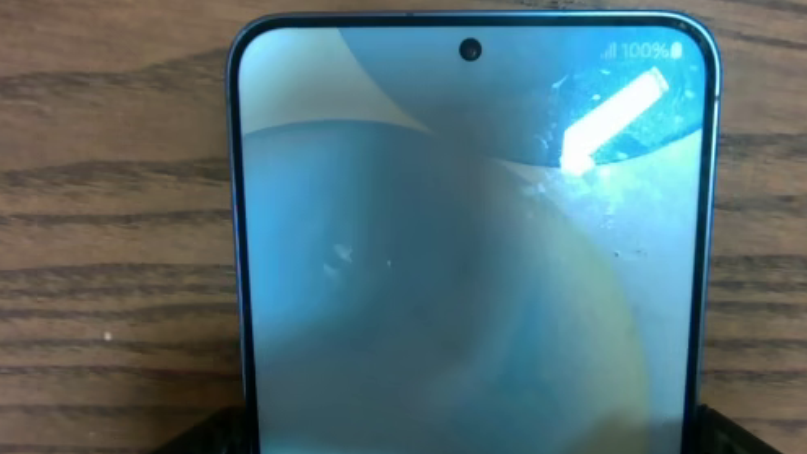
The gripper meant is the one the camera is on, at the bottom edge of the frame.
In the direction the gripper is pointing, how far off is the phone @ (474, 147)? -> 0.010 meters
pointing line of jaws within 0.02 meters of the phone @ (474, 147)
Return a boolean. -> false
